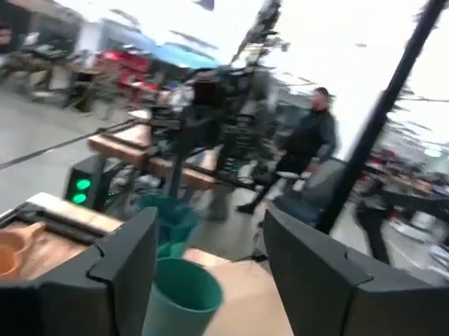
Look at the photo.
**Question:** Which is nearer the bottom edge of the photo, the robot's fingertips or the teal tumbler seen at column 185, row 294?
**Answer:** the teal tumbler seen at column 185, row 294

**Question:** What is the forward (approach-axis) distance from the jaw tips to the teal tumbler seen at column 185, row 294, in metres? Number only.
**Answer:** 0.199

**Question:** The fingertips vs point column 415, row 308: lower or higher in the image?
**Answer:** higher

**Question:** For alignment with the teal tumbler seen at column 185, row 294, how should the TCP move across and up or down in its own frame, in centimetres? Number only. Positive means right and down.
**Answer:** -1.5, 21.3

